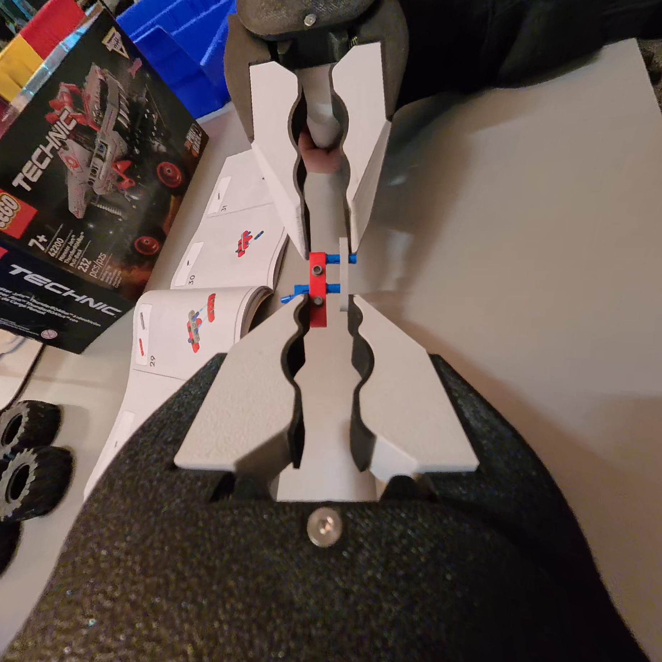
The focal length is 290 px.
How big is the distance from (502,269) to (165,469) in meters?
0.185

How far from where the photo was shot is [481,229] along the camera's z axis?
18.4 cm

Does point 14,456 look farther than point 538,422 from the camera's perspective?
Yes

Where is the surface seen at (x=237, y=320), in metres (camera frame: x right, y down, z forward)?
(-0.067, -0.008, 0.206)

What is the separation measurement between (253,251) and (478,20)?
223 millimetres

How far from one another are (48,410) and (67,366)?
0.186 ft

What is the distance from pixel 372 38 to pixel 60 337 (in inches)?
14.53

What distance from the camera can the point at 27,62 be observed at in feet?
4.195

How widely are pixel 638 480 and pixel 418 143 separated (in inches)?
9.73

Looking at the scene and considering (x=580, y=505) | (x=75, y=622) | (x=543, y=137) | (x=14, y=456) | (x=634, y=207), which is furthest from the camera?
(x=14, y=456)

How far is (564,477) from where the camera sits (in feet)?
0.412

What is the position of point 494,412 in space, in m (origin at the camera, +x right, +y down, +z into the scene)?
(0.043, 0.021, 0.077)

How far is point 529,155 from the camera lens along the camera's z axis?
19.0 cm

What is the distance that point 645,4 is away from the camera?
0.576 feet

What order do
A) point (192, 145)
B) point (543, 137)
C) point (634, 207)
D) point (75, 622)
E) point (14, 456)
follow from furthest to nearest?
point (192, 145), point (14, 456), point (543, 137), point (634, 207), point (75, 622)

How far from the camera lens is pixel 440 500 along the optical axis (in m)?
0.059

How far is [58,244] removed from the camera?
24.8 centimetres

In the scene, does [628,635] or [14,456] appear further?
[14,456]

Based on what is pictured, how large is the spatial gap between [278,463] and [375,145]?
143mm

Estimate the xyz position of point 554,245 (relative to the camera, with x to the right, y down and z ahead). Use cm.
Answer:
(12.5, -4.8, 16.3)

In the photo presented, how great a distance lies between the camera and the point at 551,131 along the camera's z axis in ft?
0.623

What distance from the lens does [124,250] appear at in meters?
0.296
